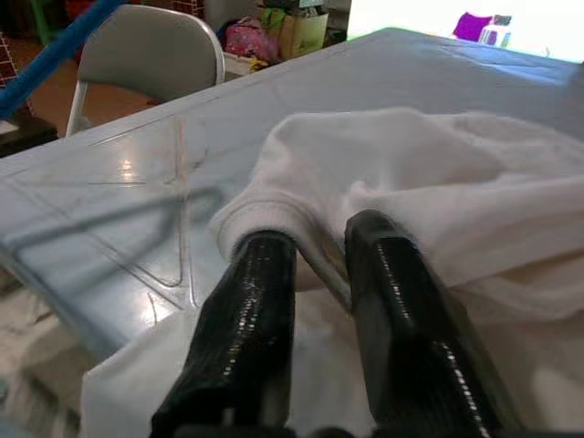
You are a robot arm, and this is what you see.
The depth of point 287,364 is 7 cm.
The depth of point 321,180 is 12 cm.
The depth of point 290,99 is 41 cm.
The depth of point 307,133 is 14 cm.
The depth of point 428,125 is 14 cm.
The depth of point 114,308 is 17 cm.
